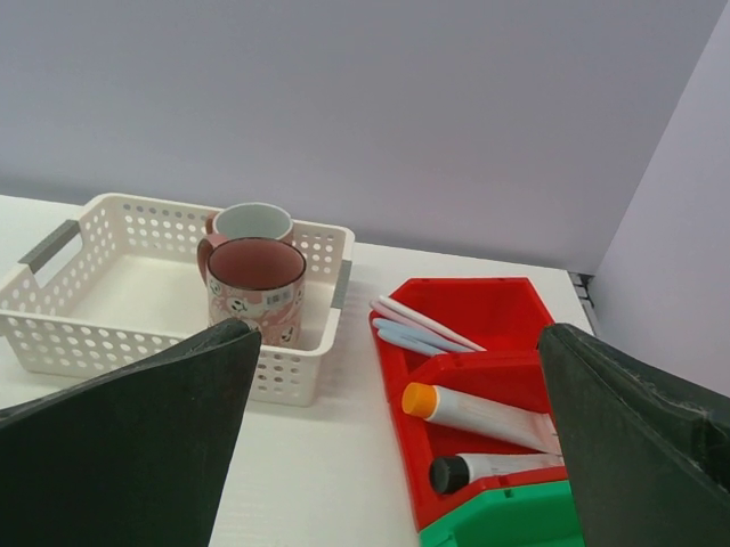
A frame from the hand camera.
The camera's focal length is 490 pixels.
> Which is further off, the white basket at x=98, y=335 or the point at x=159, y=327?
The point at x=159, y=327
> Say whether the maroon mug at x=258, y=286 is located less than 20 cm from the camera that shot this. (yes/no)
No
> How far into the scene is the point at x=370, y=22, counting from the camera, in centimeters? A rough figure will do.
56 cm
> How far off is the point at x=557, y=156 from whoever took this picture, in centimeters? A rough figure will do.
63 cm
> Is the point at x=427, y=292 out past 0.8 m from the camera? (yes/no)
No
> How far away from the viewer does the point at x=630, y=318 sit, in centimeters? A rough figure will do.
62 cm
